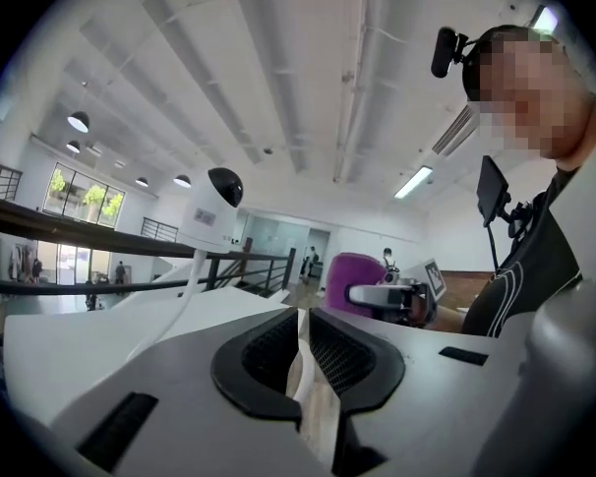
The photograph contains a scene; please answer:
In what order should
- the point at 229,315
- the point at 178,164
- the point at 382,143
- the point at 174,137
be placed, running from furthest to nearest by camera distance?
the point at 178,164, the point at 174,137, the point at 382,143, the point at 229,315

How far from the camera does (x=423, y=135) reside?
2.014m

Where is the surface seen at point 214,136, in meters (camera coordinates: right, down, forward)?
(-2.657, -3.263, 3.842)

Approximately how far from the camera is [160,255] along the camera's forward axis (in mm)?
660

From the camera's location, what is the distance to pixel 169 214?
19.504 ft

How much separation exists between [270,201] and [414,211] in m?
5.030

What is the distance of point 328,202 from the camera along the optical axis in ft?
15.946

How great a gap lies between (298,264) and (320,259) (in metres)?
1.159

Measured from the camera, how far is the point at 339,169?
13.153ft

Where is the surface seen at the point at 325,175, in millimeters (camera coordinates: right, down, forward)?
(937, -2184, 4898)

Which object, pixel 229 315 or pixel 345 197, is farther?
pixel 345 197

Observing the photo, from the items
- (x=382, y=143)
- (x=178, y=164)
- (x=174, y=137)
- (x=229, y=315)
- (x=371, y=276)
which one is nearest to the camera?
(x=371, y=276)

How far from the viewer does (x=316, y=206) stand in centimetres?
492.8

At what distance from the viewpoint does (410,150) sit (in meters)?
2.529

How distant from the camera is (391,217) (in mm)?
4397

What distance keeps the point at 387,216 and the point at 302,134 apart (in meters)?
3.577

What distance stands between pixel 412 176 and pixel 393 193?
1.978 meters

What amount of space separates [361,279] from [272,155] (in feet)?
17.537

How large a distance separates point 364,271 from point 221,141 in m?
5.717

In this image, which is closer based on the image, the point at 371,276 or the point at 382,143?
the point at 371,276

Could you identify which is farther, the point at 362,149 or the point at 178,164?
the point at 178,164

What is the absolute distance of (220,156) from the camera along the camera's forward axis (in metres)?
5.069

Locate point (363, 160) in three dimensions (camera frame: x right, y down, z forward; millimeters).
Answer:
(1722, -2043, 3481)
